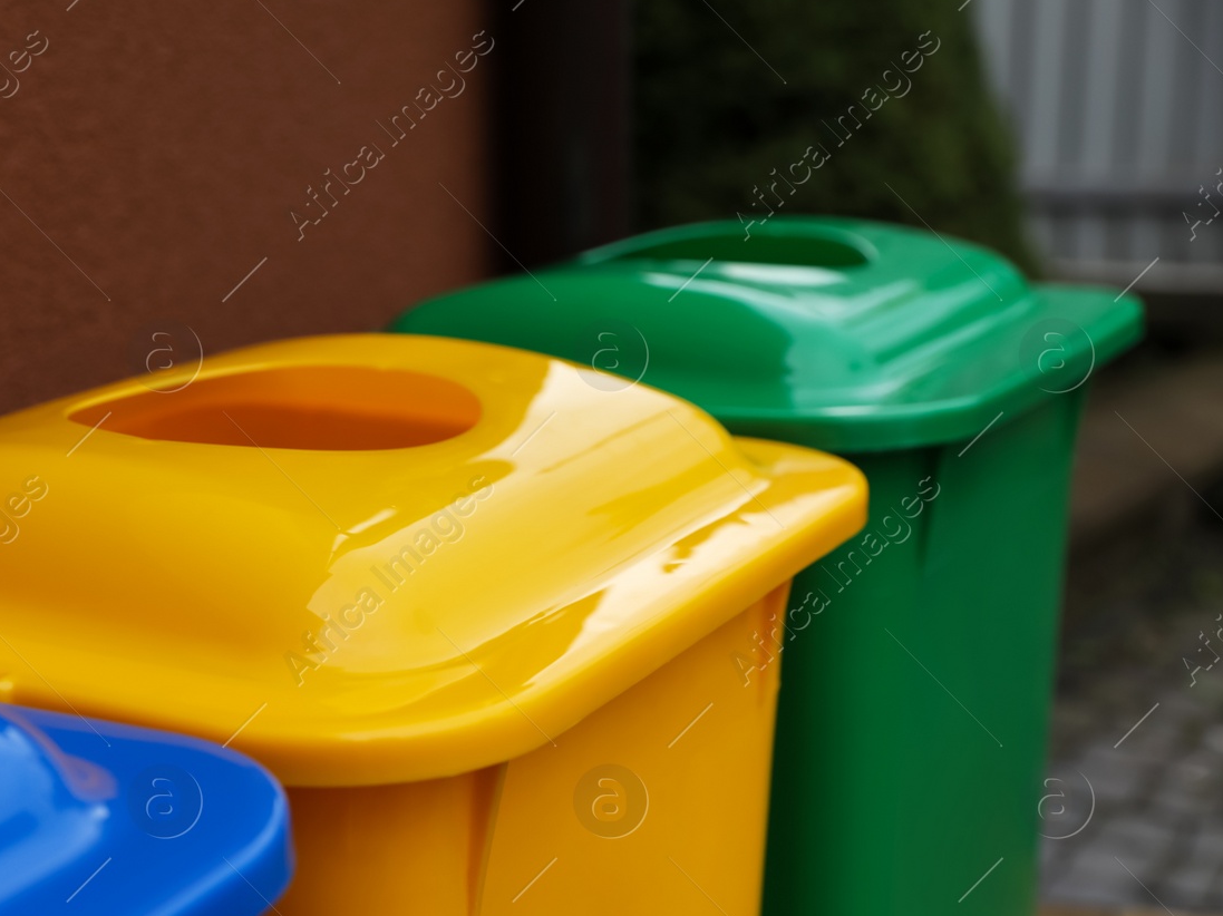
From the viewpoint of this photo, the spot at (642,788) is one hundred forty-two centimetres away.
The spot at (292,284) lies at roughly two hundred thirty-four centimetres from the camera.
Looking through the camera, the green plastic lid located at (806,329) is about one hundred sixty-six centimetres away.
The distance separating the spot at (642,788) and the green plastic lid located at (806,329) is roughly forty-one centimetres.
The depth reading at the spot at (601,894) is one hundred thirty-nine centimetres.
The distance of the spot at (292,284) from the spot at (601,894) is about one hundred eight centimetres.
